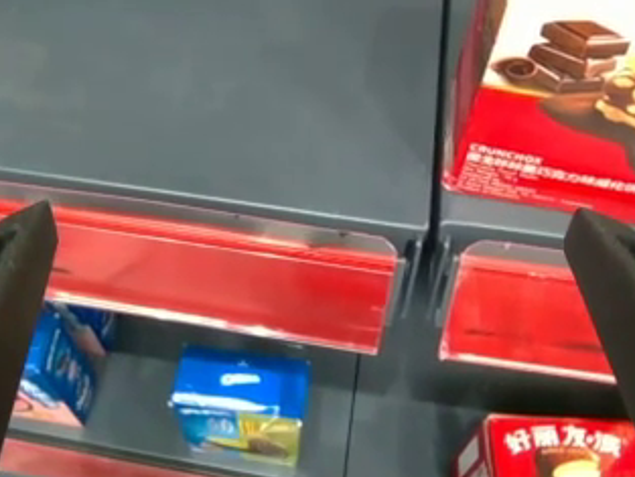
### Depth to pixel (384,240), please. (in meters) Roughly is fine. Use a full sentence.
Pixel (384,240) sits 0.22 metres from the camera.

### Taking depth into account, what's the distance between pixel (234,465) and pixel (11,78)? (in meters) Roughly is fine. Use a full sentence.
The estimated distance from pixel (11,78) to pixel (234,465) is 0.41 metres.

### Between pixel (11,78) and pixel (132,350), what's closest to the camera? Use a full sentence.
Between pixel (11,78) and pixel (132,350), the one that comes first in depth is pixel (11,78).

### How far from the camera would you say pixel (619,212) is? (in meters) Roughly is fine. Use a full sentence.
Along the camera's viewing axis, pixel (619,212) is 0.22 metres out.

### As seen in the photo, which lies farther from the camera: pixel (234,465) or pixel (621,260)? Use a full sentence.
Of pixel (234,465) and pixel (621,260), the more distant from the viewpoint is pixel (234,465).

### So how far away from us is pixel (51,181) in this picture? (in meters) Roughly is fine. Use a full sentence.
The estimated depth of pixel (51,181) from the camera is 0.22 metres.

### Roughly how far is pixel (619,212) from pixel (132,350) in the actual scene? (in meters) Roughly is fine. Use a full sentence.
A straight line from pixel (619,212) to pixel (132,350) would be 0.50 metres long.

